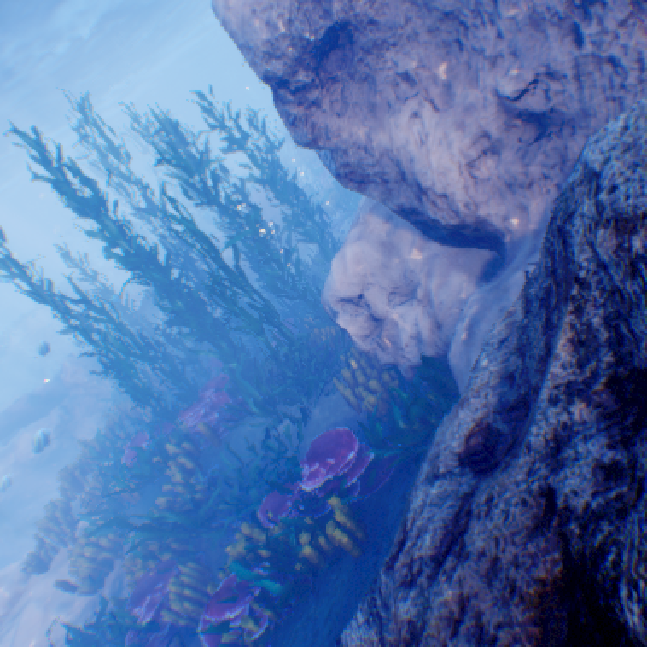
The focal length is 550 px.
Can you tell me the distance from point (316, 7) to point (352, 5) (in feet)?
1.53

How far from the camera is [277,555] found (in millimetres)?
7599

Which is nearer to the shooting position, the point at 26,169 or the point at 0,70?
the point at 0,70

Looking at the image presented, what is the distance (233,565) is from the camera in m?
7.48

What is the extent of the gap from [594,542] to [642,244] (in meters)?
1.31

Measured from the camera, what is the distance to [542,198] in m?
6.38

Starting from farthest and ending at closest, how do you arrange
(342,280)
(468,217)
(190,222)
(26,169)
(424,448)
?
(26,169), (190,222), (342,280), (424,448), (468,217)

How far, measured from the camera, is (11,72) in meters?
24.4

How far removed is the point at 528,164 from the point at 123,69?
44.3 metres

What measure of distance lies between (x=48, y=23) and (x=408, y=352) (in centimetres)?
2269

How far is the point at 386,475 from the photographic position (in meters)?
7.62

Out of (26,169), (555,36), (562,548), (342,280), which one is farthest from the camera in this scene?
(26,169)

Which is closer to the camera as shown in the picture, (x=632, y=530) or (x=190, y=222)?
(x=632, y=530)

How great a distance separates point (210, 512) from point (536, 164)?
7.72 metres

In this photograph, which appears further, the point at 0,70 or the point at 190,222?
the point at 0,70

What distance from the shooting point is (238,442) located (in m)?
10.9

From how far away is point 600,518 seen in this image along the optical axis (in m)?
2.26

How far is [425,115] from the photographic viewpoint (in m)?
6.90

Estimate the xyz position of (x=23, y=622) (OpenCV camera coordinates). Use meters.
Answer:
(-6.89, 6.83, 13.04)

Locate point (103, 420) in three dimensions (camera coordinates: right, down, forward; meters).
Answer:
(-8.61, 3.76, 21.80)

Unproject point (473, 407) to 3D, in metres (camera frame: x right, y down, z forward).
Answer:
(1.22, 0.66, 4.42)

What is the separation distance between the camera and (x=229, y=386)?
1207 cm

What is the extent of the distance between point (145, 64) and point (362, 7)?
47921 millimetres
